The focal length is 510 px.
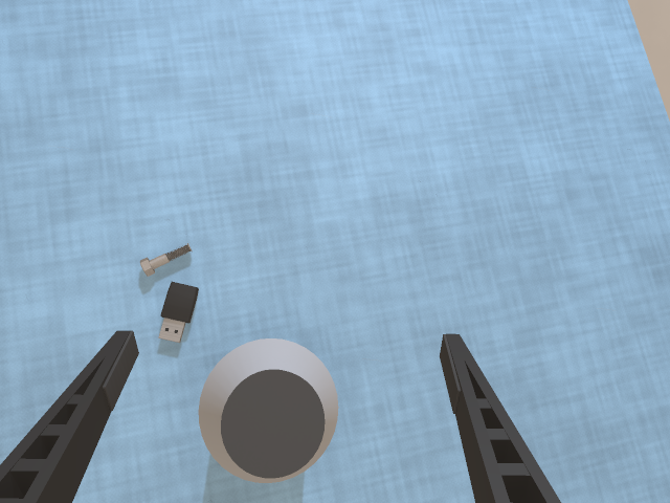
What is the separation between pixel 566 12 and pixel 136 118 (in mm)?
325

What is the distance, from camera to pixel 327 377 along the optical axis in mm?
194

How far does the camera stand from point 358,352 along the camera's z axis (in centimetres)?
31.2

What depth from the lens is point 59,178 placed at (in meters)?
0.31

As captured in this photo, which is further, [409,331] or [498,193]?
[498,193]

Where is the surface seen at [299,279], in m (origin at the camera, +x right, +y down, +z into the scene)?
(-0.022, 0.017, 0.316)

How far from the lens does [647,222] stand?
1.184 feet

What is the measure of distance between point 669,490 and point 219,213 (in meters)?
0.33

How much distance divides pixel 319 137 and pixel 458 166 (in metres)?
0.10

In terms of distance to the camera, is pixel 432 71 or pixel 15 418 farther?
pixel 432 71

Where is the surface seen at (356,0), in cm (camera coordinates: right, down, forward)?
(1.5, -17.9, 36.4)

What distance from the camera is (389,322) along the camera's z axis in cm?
31.9

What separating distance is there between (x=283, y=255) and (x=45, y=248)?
0.14 meters

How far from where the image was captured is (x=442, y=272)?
33.0 centimetres

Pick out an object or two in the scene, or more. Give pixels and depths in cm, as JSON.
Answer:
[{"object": "bottle", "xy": [268, 411], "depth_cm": 14.8}, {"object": "plug", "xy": [177, 310], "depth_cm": 29.3}, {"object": "bolt", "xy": [162, 259], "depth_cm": 29.9}]

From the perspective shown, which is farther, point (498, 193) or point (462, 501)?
point (498, 193)

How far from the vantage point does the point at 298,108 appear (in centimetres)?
34.0

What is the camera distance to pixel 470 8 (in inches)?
14.85
